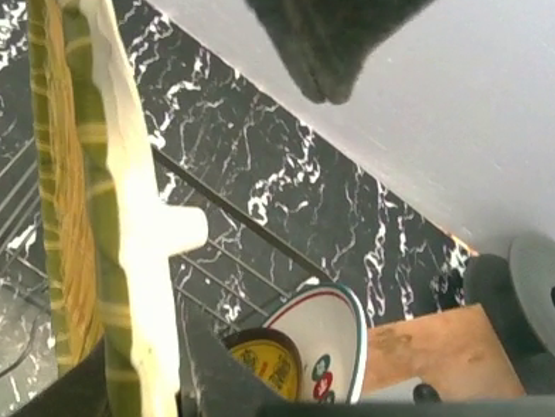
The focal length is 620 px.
**What is the depth value of the surface at <414, 67>, in centimetres? Reply in plain English.**
Somewhere near 71.1 centimetres.

**Of the surface at <518, 389> and the surface at <282, 253>, which has the smaller depth? Reply in plain English.**
Going with the surface at <282, 253>.

**What depth would a depth sensor at the camera report for the surface at <418, 349>, in centimetres? Reply in plain English.**
Its depth is about 67.0 centimetres.

**Is the camera more than 6 centimetres away from the surface at <239, 389>? (yes/no)**
yes

